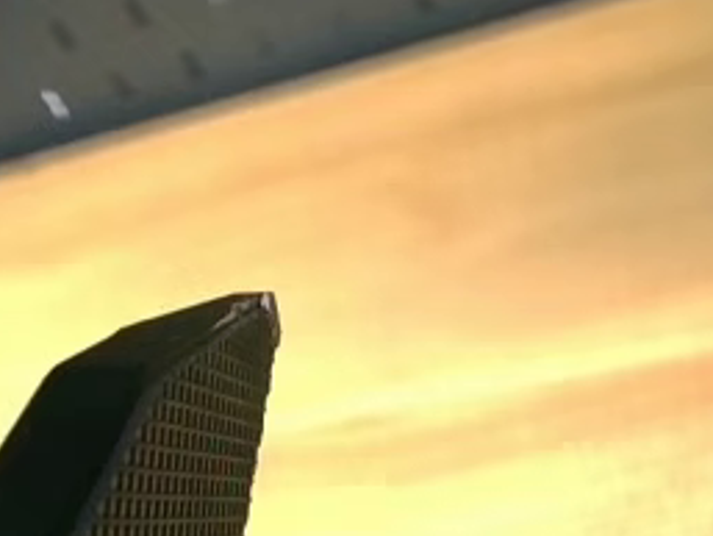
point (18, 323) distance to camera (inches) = 13.1
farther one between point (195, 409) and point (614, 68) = point (614, 68)
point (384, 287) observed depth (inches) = 10.8
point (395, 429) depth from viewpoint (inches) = 10.1
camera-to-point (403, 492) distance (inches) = 9.7
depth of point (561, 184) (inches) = 10.2
